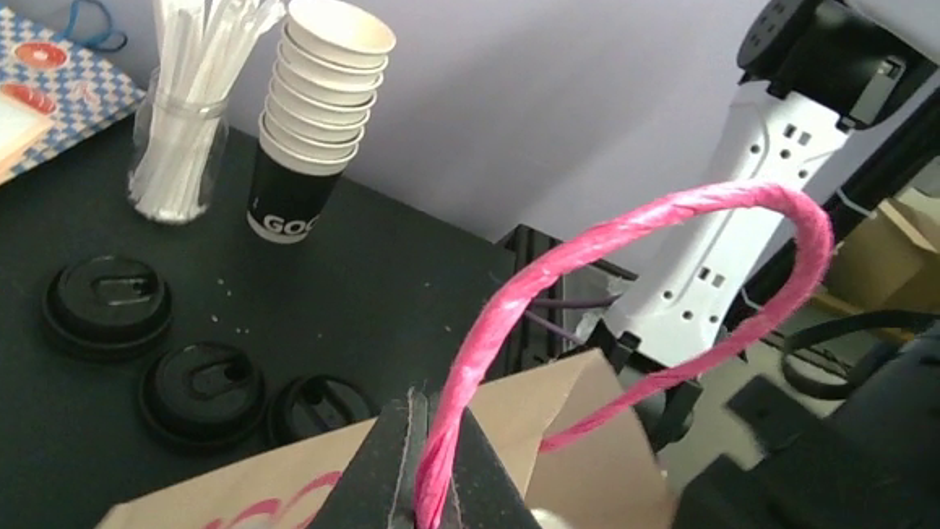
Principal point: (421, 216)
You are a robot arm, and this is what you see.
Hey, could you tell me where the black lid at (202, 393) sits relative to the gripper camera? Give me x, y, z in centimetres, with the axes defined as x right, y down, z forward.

[-15.1, 12.2, 43.4]

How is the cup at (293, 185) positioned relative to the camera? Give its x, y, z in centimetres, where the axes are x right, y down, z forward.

[-11.2, -2.5, 55.1]

